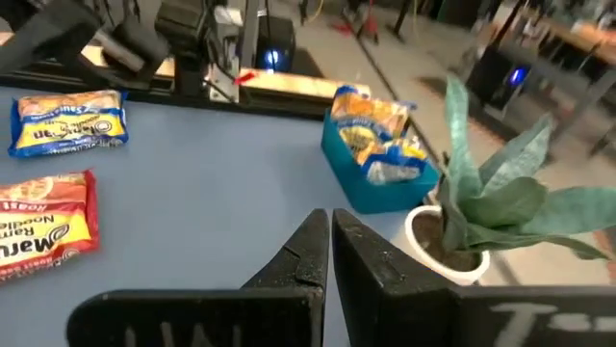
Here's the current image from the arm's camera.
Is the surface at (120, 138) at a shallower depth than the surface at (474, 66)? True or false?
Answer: True
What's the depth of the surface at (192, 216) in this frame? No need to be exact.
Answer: 38 centimeters
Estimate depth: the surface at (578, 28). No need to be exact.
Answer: 254 centimeters
